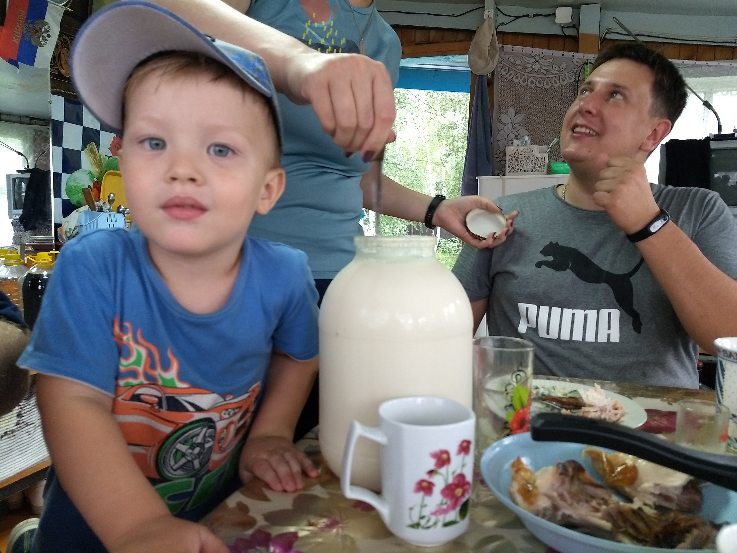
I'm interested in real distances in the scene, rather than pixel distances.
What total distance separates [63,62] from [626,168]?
2.09 meters

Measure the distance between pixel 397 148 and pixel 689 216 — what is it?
3.30 m

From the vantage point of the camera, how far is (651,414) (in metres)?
0.76

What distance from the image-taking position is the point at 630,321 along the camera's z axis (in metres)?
1.25

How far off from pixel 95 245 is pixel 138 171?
0.49ft

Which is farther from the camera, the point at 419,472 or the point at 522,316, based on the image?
the point at 522,316

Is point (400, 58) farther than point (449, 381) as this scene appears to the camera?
Yes

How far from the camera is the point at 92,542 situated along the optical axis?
2.38 ft

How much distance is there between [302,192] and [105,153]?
5.19ft

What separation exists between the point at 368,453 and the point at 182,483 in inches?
14.0

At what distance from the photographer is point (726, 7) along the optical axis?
12.4 feet

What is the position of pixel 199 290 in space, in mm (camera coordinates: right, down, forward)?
(-238, 20, 730)

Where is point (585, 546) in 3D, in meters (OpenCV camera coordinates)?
(0.17, 0.21, 0.41)

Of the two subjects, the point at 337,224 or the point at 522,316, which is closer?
the point at 337,224

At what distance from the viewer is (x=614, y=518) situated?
451mm

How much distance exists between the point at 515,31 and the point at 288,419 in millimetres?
3964

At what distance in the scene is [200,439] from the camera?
72 centimetres

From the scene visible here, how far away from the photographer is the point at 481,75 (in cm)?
377

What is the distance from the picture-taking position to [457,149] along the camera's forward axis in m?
4.34

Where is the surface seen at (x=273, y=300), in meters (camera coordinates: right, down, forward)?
(-0.14, 0.04, 0.77)

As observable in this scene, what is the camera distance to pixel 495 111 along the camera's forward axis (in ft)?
12.4

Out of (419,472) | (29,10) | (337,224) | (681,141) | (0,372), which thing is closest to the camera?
(419,472)

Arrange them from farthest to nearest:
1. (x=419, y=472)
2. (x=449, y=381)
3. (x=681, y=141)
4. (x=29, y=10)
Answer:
(x=681, y=141)
(x=29, y=10)
(x=449, y=381)
(x=419, y=472)
